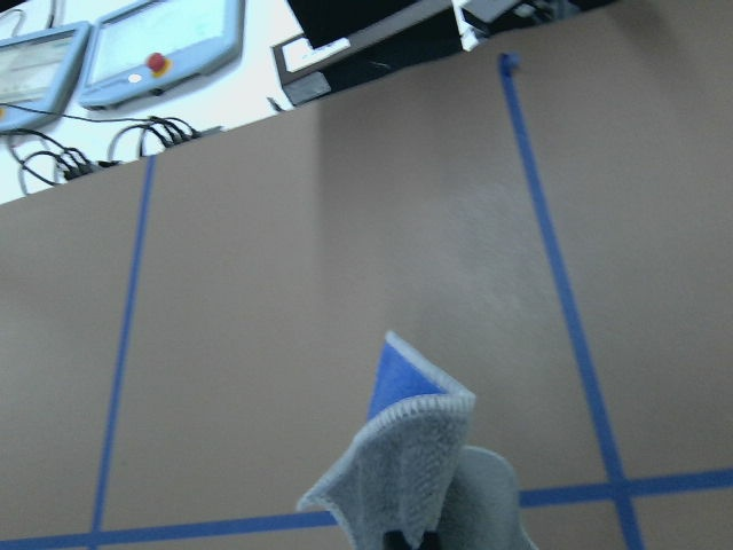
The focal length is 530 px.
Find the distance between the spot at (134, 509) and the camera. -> Approximately 427 mm
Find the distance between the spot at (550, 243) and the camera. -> Approximately 407 mm
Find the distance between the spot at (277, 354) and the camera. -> Approximately 445 mm
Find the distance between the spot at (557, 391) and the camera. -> Approximately 359 mm
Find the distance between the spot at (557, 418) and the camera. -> Approximately 352 mm
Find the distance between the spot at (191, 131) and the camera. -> Approximately 701 mm
